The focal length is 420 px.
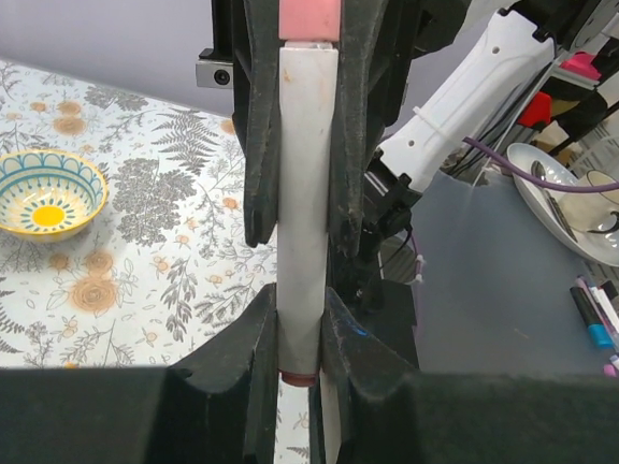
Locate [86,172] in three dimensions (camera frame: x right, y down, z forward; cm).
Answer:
(-25.5, -6.8, 47.6)

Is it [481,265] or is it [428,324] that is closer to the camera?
[428,324]

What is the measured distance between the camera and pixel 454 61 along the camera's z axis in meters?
0.70

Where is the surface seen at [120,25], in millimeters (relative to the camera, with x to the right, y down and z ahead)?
(-286, -313, 637)

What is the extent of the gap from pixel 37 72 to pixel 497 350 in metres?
0.78

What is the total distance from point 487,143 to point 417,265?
0.30 meters

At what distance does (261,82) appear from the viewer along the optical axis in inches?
3.82

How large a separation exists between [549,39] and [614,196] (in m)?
0.49

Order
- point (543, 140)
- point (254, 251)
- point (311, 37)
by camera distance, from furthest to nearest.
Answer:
point (543, 140)
point (254, 251)
point (311, 37)

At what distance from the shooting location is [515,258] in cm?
70.8

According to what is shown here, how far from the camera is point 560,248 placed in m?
0.77

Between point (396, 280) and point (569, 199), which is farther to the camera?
point (569, 199)

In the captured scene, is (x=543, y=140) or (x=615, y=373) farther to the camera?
(x=543, y=140)

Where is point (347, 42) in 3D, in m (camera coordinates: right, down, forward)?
(0.009, -0.044, 0.099)

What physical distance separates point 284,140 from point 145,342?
0.38m

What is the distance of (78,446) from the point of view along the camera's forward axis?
29mm

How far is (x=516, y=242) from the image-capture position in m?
0.74

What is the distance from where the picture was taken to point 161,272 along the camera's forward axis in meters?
0.48

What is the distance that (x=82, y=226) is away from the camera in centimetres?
43.3

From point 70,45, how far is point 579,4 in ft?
2.23

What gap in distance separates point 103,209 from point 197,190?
12.3 cm

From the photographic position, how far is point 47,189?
1.573ft

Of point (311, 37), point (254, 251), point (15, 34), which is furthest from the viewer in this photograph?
point (15, 34)
